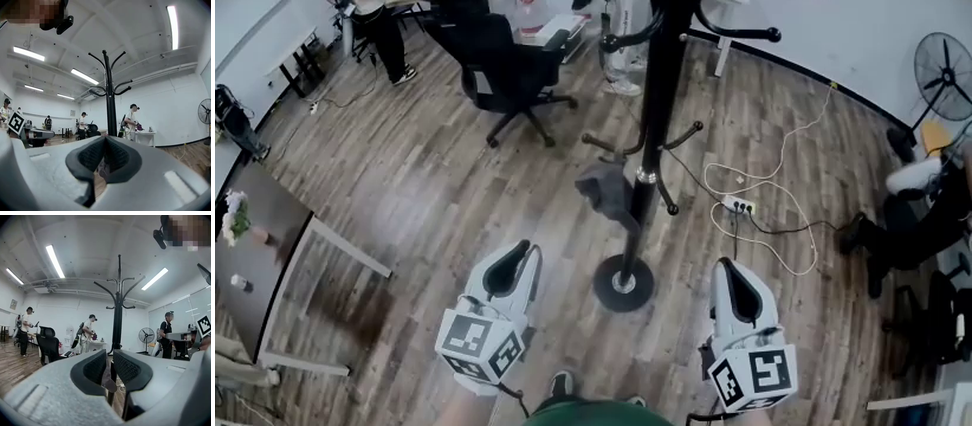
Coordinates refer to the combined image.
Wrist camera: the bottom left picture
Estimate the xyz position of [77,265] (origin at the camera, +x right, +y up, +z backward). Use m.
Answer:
(-1.248, 2.397, -2.041)

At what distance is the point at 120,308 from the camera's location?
0.406 m

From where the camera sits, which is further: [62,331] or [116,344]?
[62,331]

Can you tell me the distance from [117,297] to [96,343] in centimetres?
215.0

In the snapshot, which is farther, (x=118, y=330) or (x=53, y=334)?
(x=53, y=334)

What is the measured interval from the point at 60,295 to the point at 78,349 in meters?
2.917

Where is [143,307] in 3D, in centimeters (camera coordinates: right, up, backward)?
(244.2, 80.9, -353.3)

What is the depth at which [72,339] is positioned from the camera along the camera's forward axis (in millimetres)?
2599

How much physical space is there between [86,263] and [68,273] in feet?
3.394

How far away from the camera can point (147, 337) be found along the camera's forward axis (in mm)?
2773

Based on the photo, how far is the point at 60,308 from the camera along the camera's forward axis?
2.754 metres

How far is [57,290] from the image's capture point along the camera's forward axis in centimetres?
245.8

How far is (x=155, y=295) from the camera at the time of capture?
2.709 metres

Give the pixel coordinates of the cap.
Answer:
(108, 382)

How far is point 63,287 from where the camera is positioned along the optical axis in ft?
8.423

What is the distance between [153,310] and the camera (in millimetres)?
2841

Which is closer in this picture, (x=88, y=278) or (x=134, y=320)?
(x=88, y=278)

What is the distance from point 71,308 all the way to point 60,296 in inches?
40.43
